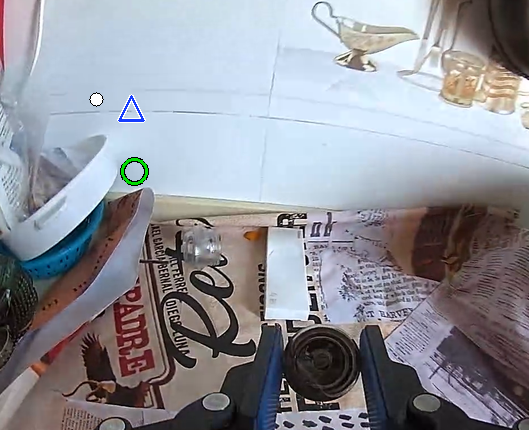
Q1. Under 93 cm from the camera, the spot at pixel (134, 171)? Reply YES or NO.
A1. YES

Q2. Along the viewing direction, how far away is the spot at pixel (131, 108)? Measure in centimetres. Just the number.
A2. 42.4

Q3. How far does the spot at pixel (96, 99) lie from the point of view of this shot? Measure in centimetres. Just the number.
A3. 41.5

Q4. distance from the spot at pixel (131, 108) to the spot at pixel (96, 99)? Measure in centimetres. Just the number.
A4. 5.4

